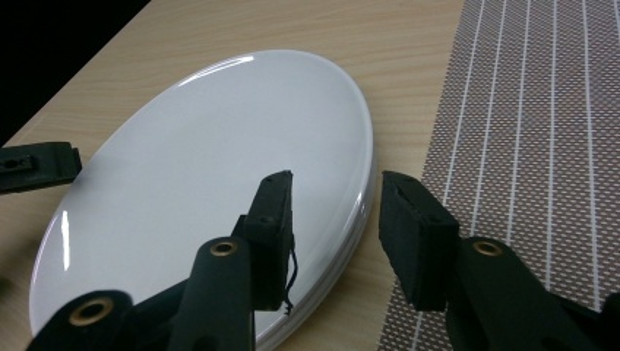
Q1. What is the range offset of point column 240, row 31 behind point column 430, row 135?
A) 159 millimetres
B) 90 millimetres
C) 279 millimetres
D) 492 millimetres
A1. A

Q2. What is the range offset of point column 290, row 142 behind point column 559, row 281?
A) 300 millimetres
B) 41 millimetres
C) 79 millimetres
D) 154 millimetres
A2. C

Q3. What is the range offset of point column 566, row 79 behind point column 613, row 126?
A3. 21 millimetres

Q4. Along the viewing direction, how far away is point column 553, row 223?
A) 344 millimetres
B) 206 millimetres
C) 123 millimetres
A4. C

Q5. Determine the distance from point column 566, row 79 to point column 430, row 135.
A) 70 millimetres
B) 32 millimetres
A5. A

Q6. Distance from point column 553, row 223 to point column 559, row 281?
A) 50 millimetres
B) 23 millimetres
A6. B

